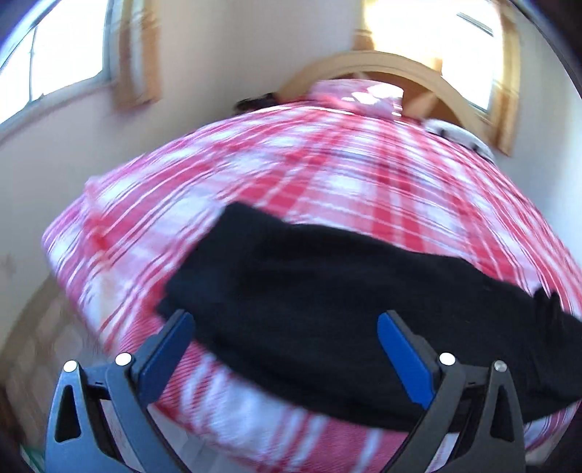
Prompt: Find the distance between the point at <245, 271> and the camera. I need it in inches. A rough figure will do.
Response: Estimated at 6 in.

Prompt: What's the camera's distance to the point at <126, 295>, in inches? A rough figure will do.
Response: The depth is 6 in.

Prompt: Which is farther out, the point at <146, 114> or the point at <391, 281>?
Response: The point at <146, 114>, by depth.

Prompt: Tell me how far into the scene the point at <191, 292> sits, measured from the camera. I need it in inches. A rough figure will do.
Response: Maybe 6 in.

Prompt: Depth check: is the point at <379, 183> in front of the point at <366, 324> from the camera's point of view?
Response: No

